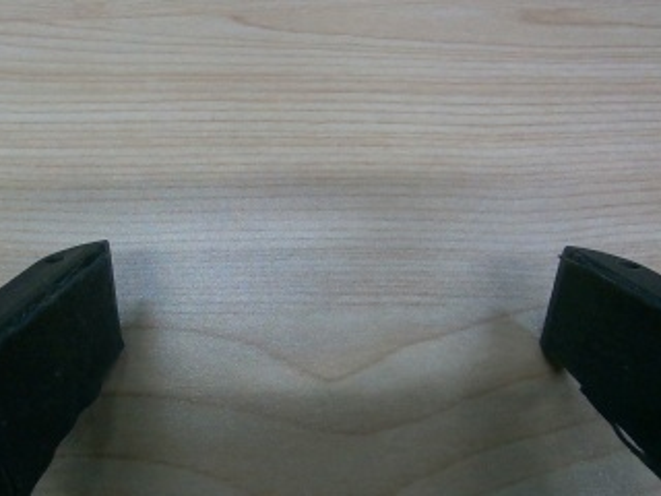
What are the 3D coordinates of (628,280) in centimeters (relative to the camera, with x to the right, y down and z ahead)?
(5.2, 0.6, 8.3)

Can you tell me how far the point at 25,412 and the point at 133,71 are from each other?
11.8cm

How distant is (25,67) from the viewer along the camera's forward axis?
0.450 ft

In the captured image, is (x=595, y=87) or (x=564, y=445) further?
(x=595, y=87)

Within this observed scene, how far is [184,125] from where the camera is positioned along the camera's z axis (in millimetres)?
135

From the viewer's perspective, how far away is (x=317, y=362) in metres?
0.112

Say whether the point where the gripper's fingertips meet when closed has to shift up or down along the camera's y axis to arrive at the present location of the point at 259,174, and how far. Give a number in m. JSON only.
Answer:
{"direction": "up", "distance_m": 0.028}

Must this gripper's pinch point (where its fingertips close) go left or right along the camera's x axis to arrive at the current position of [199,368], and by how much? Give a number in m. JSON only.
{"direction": "left", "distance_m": 0.033}

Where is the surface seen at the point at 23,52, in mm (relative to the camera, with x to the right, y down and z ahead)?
(-103, -66, 139)

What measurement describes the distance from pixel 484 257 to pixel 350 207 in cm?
3.9

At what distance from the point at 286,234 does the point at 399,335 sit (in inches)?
1.60

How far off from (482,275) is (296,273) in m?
0.050

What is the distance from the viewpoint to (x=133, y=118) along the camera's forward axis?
0.439ft

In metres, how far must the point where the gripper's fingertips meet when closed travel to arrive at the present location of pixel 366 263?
0.015

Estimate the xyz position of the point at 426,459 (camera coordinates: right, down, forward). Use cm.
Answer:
(2.2, 4.9, 10.5)

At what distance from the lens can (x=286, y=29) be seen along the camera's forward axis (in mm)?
155

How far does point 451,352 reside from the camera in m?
0.115

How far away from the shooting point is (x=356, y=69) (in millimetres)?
151

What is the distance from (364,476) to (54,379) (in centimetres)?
7.0

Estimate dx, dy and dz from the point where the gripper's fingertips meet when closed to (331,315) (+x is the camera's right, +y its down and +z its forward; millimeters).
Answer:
(0, 11, 4)

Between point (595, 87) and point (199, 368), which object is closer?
point (199, 368)

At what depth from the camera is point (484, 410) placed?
11.0 cm

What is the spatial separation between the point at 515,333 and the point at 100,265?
0.097 m

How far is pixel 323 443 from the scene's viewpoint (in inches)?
4.11
